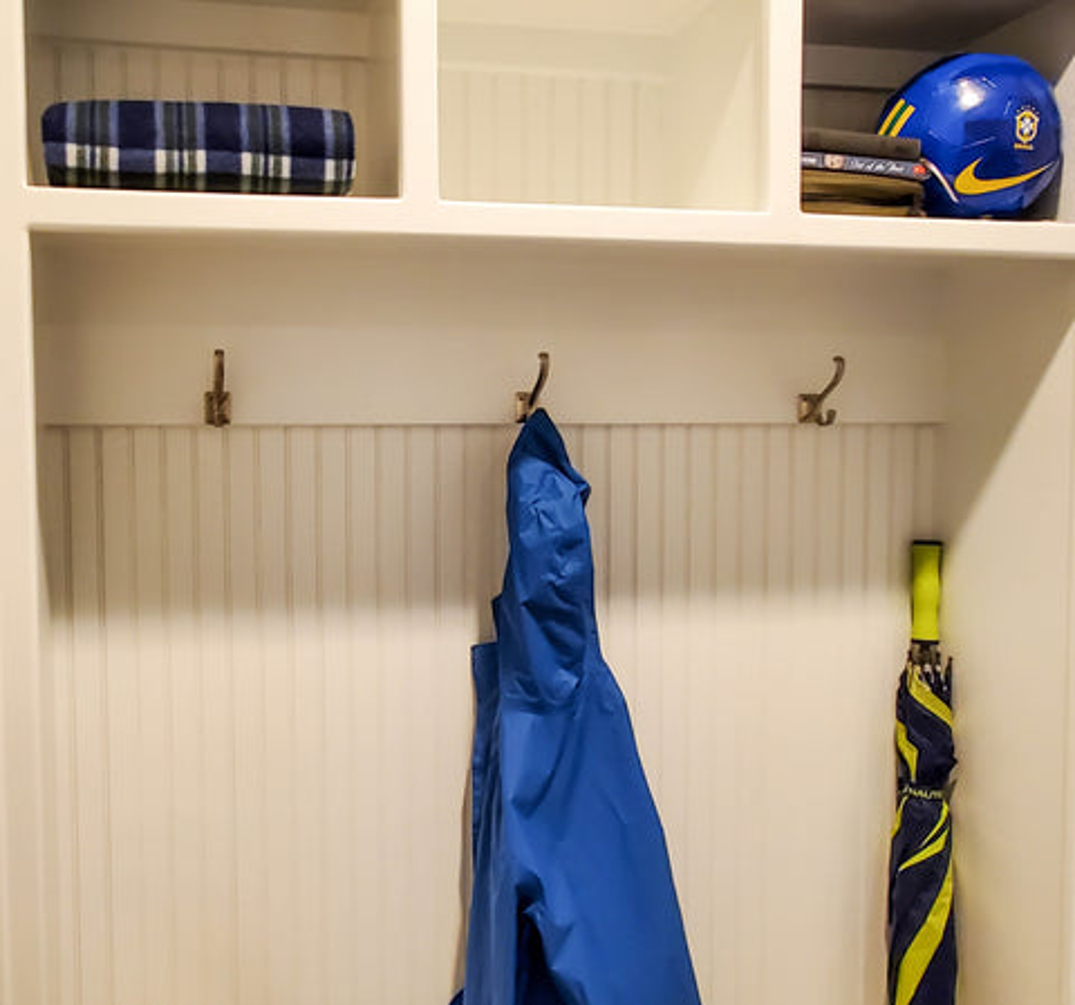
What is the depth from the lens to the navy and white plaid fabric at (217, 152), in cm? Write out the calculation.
Opposite edges: (41, 140), (355, 152)
True size across the line of sight ≈ 28.3 cm
Size in pixels = √((355 − 41)² + (152 − 140)²) = 314 px
Focal length ≈ 1170 px
Depth = focal length × true size ÷ size in pixels = 1170 × 28.3 ÷ 314 = 105.4 cm
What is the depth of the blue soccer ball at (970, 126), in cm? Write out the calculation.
Opposite edges: (876, 130), (1062, 132)
True size across the line of sight ≈ 19.8 cm
Size in pixels = √((1062 − 876)² + (132 − 130)²) = 186 px
Depth = focal length × true size ÷ size in pixels = 1170 × 19.8 ÷ 186 = 124.5 cm
